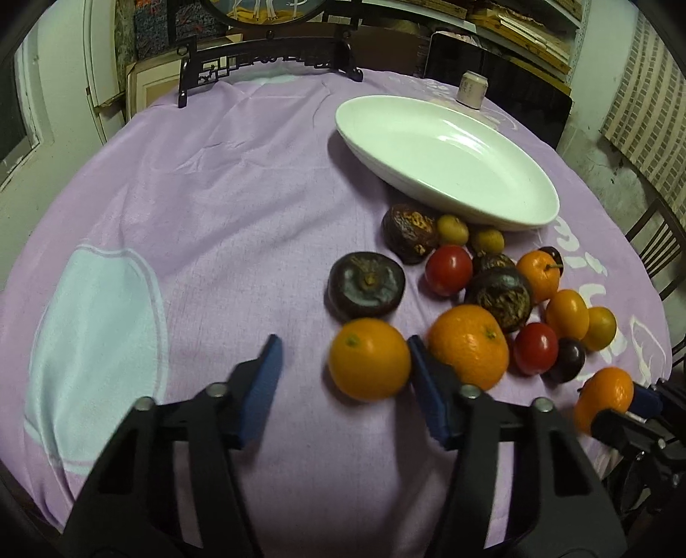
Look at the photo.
1. How far into the scene is the glossy white oval dish at 445,159, counting from the camera? No need to be exact.
0.26 meters.
2. Depth reading at point 257,142? No need to be exact.
0.23 meters.
3. Tell me the distance from the viewpoint to the lilac tablecloth at 240,180. No need to be exact.
0.19 meters.
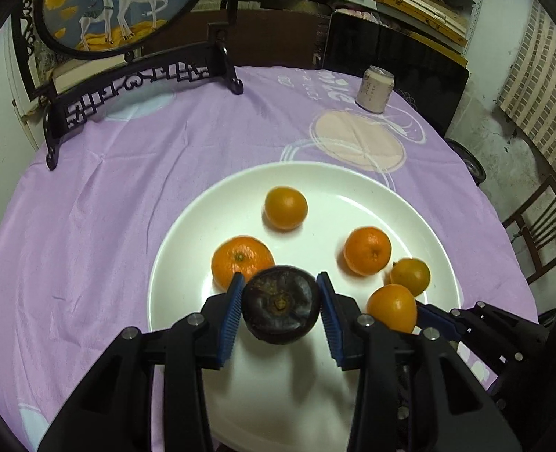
4. How far into the scene is the ornate black stand at 132,85, counting from the camera? No need to be exact.
0.29 meters.
5. Depth reading at the white plate at 191,221? No need to be exact.
0.17 meters.
6. Tell me the distance from the viewpoint to the pale drink can at 374,89. No need to be exact.
0.35 meters.
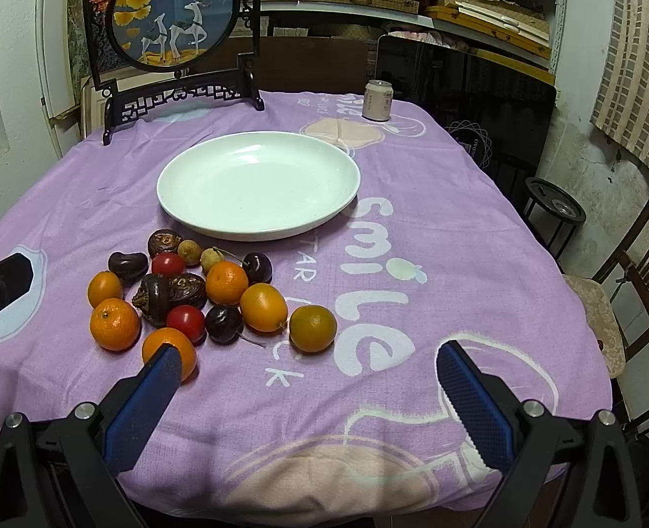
7. How far into the scene is the drink can at 378,100, counting from the camera? No need to be exact.
0.60 meters.
8. Depth reading at the dark stand at 177,27? No need to be exact.
0.47 meters.
9. Tell me the distance from the viewpoint to the dark stool at 555,207. No need to be exact.
1.07 meters.
